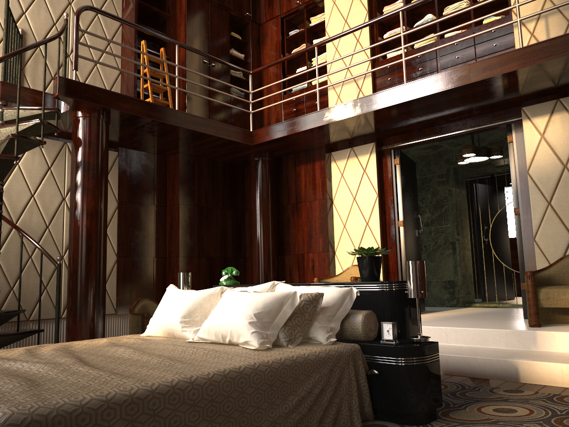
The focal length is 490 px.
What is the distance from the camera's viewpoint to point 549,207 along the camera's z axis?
13.7ft

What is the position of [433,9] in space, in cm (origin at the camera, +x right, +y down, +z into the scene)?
(164, -225, 544)

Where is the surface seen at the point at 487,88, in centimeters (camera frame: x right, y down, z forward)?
(168, -103, 408)

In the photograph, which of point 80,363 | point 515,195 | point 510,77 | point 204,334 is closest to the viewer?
point 80,363

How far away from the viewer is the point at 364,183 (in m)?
5.42

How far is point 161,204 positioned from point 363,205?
2.34m

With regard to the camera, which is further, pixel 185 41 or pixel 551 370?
pixel 185 41

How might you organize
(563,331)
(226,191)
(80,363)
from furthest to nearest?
(226,191)
(563,331)
(80,363)

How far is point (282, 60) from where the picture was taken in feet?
17.8

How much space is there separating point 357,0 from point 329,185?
215 cm

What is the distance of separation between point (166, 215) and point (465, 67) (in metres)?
3.62

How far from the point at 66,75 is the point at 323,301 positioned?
13.3 ft

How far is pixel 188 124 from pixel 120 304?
2.06m

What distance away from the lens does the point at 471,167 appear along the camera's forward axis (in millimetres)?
6582

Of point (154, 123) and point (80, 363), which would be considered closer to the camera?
point (80, 363)

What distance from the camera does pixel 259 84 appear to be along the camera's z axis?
21.9 ft

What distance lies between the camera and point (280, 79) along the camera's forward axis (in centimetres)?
646

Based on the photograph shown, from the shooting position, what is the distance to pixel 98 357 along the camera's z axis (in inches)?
82.4

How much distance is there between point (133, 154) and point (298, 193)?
196cm

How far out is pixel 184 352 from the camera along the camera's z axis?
212 centimetres

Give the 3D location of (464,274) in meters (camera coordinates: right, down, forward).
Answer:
(2.36, 0.80, 6.45)

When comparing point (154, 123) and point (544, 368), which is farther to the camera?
point (154, 123)

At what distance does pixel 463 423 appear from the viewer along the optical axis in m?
2.26
